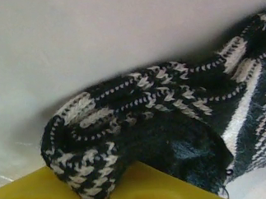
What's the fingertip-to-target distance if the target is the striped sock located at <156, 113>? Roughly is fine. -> 3 cm
